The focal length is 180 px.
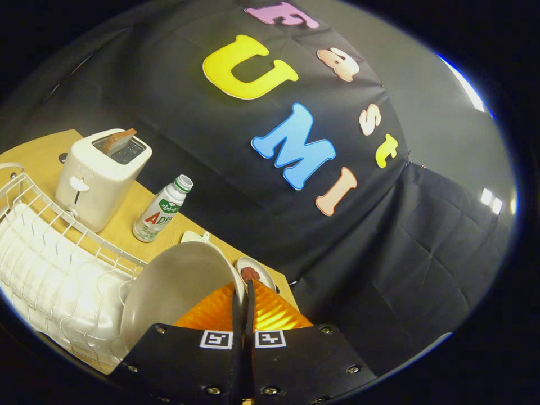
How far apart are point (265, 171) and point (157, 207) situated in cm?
27.3

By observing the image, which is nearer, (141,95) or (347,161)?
(141,95)

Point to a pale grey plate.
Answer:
(169, 290)

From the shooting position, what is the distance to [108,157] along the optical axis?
4.27 inches

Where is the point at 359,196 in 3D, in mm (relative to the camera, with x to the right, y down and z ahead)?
(295, -24, 555)

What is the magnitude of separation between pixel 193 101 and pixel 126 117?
0.458 ft

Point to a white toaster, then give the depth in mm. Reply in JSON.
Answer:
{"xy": [99, 178], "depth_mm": 98}

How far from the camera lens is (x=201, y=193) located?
374 millimetres

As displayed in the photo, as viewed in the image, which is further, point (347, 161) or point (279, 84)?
point (347, 161)

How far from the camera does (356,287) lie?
489 millimetres

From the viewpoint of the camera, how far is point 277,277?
1.330 feet

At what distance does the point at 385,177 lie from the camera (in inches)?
22.70

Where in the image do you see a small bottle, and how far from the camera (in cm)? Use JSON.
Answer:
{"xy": [162, 209], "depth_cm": 17.3}

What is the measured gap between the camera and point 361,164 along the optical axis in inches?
20.06

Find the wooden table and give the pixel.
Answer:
(40,152)

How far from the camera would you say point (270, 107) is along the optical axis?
13.65 inches

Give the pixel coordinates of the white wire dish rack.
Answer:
(51, 253)

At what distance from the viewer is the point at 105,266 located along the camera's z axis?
114 millimetres

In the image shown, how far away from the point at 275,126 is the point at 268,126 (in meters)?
0.018

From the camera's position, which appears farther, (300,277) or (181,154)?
(300,277)

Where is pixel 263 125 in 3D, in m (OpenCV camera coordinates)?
(-0.009, -0.188, 0.359)

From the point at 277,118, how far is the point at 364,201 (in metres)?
0.421

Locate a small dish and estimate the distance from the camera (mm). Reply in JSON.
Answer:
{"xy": [255, 272], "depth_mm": 322}
